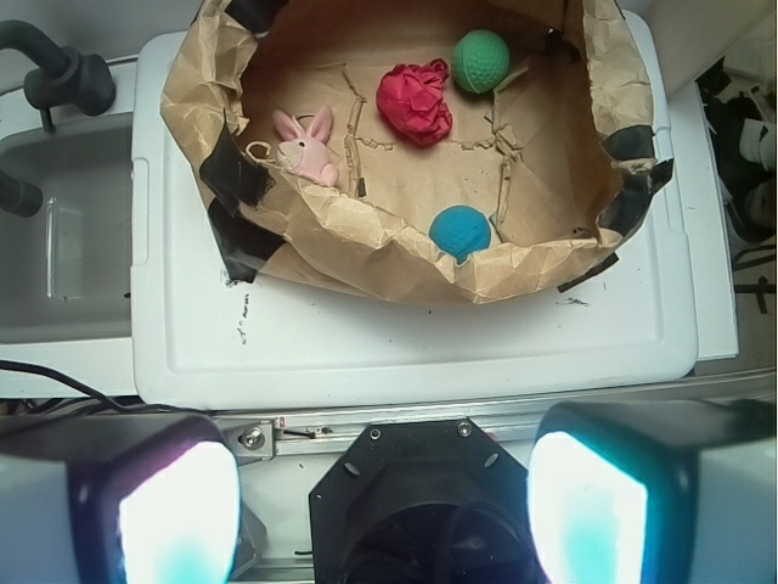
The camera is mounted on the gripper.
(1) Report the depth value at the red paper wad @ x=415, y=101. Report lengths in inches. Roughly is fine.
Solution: About 10 in
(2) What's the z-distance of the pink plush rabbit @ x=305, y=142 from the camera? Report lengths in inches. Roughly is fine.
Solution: About 11 in
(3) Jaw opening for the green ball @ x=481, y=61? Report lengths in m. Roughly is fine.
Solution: About 0.04 m
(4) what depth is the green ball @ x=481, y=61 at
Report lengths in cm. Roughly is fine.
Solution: About 27 cm
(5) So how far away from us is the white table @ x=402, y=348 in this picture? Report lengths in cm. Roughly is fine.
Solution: About 29 cm
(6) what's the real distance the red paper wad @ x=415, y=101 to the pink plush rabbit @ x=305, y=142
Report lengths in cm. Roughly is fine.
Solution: About 8 cm
